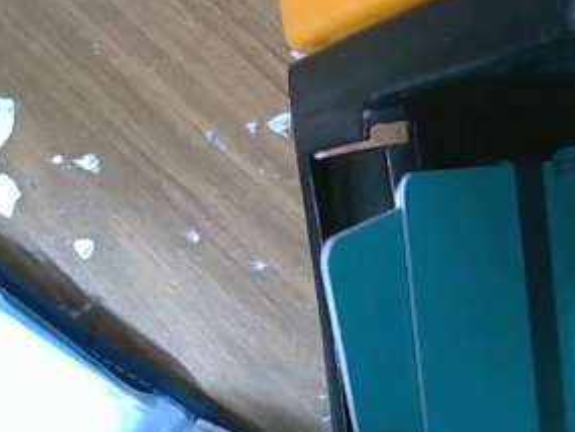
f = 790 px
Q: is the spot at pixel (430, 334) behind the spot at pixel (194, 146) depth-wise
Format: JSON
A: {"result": false}
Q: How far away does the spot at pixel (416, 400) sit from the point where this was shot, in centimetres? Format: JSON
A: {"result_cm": 9.9}
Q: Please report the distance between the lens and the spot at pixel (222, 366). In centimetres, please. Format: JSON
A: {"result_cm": 16.4}
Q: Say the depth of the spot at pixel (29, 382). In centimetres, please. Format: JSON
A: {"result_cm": 16.2}
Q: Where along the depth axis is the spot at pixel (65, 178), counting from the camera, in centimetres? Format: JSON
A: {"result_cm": 17.2}
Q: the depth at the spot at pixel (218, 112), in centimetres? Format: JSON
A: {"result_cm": 16.3}
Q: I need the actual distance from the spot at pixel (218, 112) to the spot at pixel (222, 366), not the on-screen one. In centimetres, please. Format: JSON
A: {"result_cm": 5.2}
